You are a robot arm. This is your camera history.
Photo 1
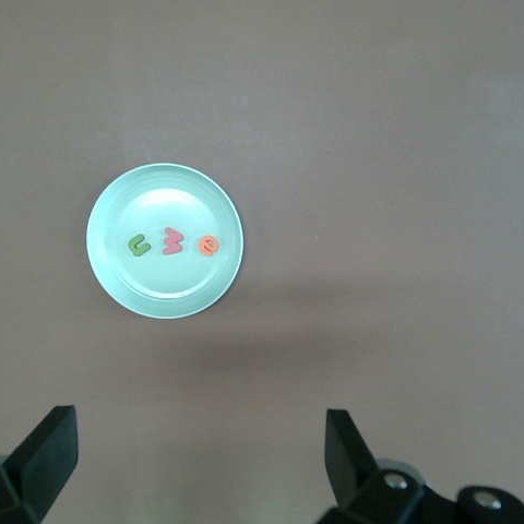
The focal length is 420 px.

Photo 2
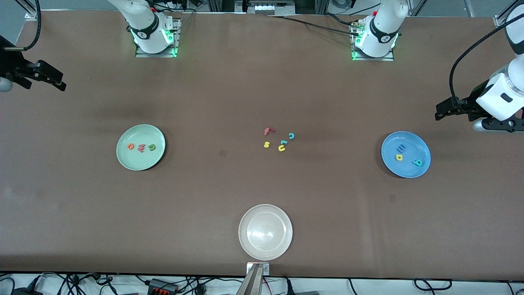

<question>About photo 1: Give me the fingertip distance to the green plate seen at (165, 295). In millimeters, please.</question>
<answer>About 406 mm</answer>
